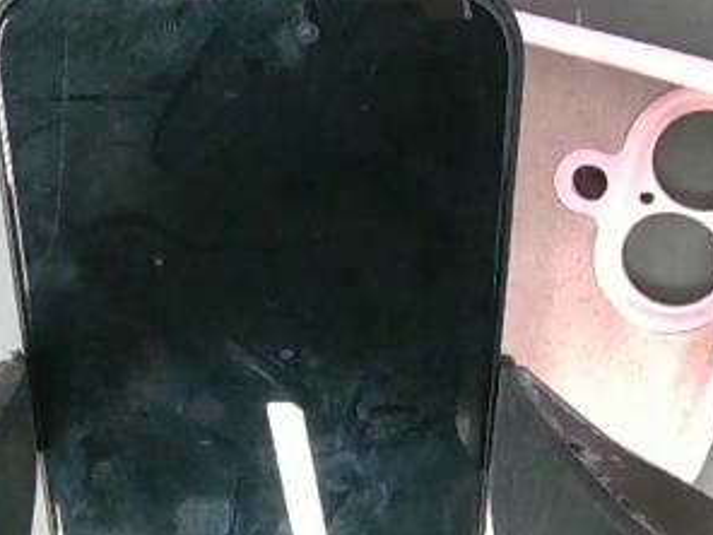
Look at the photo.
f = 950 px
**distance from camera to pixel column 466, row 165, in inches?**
Its depth is about 5.0 inches.

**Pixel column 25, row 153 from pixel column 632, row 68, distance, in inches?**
3.8 inches or so.

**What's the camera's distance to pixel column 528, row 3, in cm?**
That's 16.0 centimetres.

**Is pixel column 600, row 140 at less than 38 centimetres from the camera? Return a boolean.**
True

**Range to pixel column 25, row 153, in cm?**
Its depth is about 12.5 centimetres.

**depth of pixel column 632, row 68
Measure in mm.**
Roughly 155 millimetres from the viewpoint.

